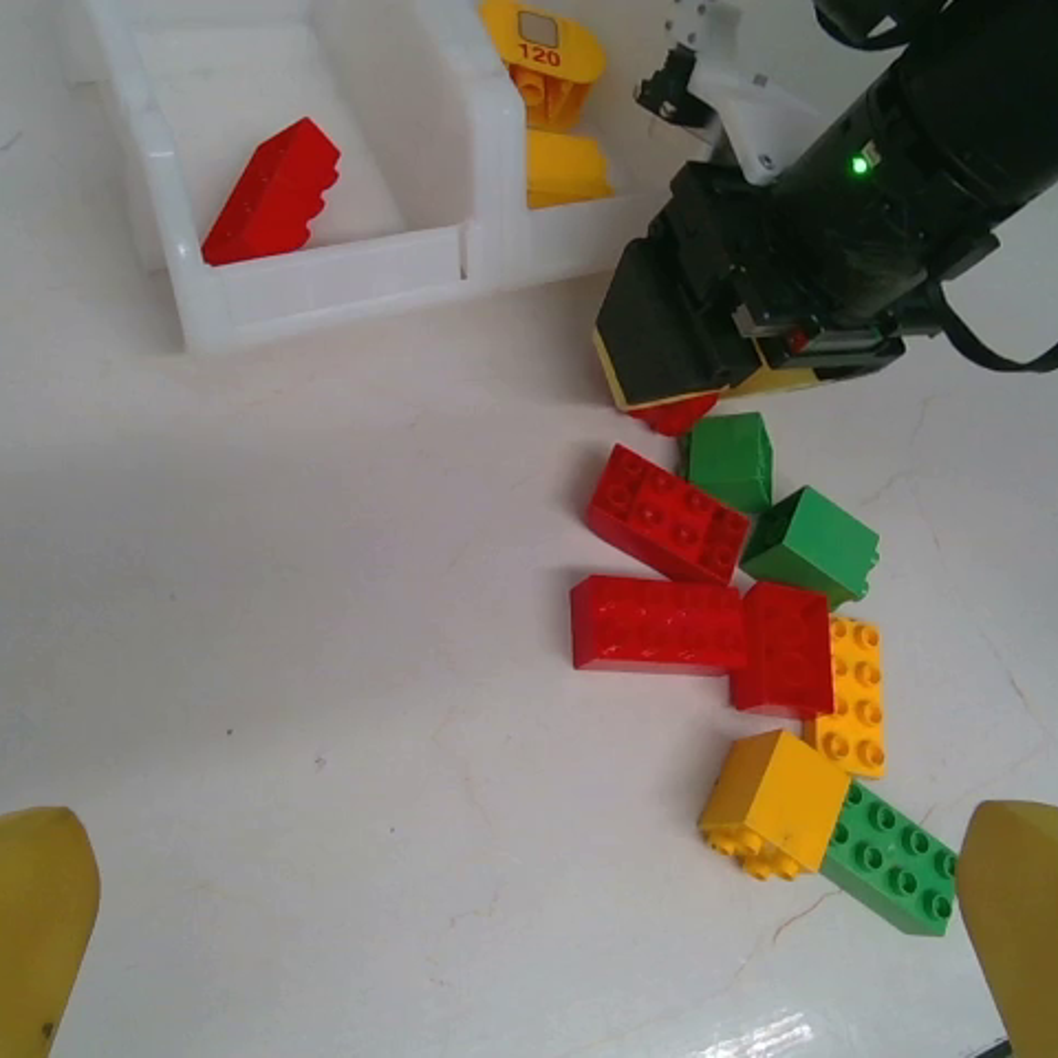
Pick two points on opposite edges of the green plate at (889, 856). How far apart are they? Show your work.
Actual span ≈ 3.4 cm
Edge pixels: (866, 904), (920, 829)
Apparent span = √((920 - 866)² + (904 - 829)²) = 92 px
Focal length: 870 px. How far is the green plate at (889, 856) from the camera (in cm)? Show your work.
Depth = focal length × actual span / apparent span = 870 × 3.4 / 92 = 32.2 cm
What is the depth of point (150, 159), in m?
0.252
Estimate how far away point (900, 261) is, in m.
0.249
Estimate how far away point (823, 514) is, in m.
0.346
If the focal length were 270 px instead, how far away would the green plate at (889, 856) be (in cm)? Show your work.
Depth = focal length × actual span / apparent span = 270 × 3.4 / 92 = 10.0 cm
